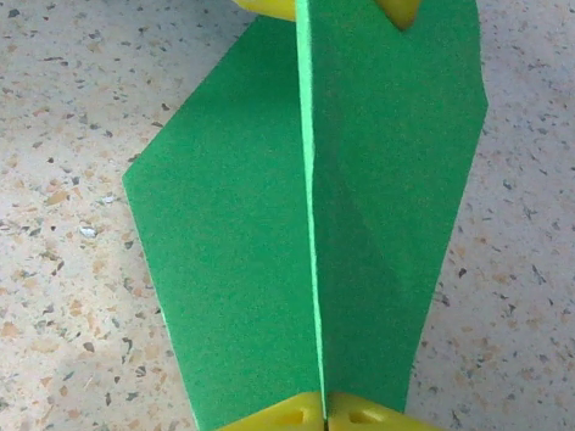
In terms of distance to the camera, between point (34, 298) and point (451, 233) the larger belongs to point (451, 233).
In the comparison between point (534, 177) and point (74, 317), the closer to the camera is point (74, 317).
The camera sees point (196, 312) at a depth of twelve centimetres.
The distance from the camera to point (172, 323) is twelve centimetres.
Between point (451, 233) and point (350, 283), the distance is six centimetres.
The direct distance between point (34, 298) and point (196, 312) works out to four centimetres.
